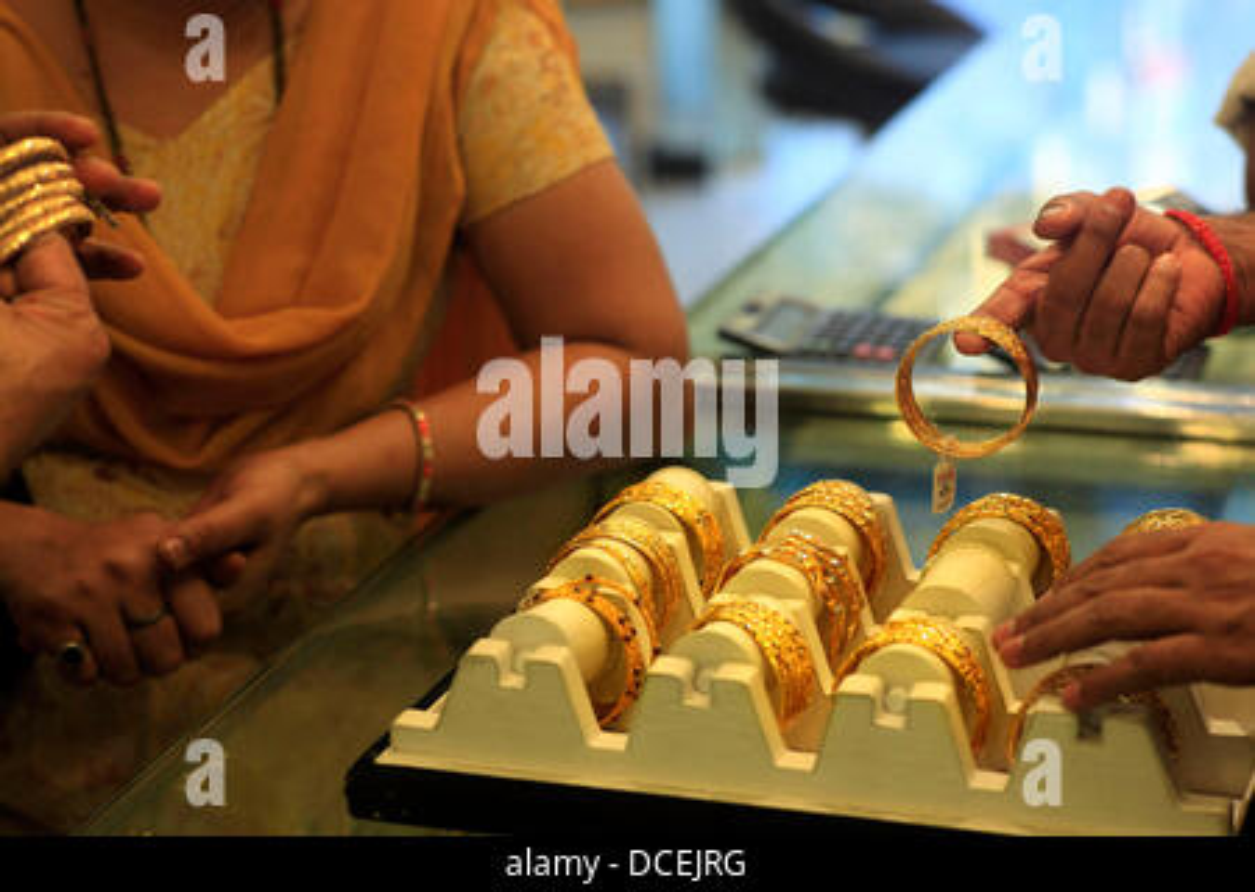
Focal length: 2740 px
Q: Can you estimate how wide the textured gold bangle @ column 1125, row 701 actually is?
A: Approx. 5.6 cm.
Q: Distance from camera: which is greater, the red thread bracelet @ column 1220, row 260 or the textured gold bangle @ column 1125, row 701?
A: The red thread bracelet.
